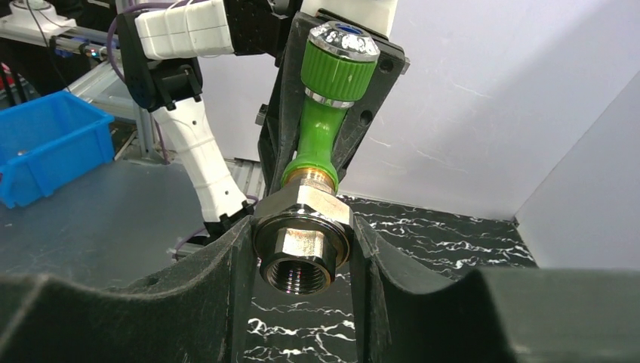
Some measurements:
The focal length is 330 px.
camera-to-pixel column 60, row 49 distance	1042 mm
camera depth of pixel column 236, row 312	106 mm
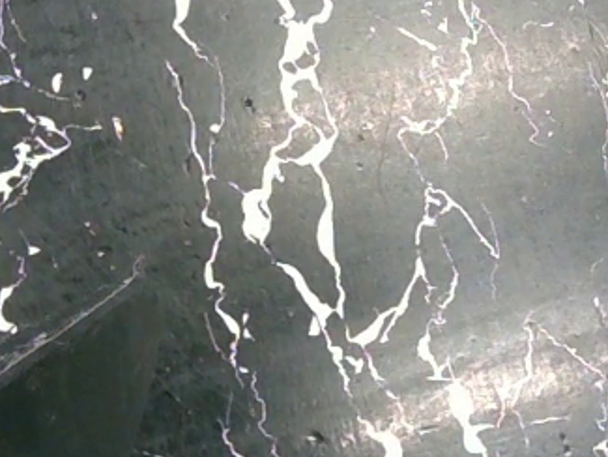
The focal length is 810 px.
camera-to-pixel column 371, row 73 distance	326 mm
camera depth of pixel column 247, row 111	324 mm
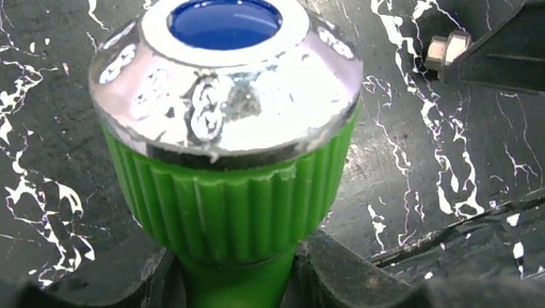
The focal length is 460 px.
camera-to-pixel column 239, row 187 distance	67 mm
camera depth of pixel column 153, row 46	65 mm
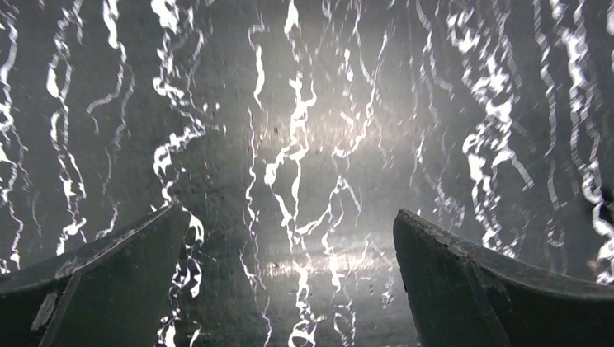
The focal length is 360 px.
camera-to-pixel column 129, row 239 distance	100 mm
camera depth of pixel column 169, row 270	131 mm
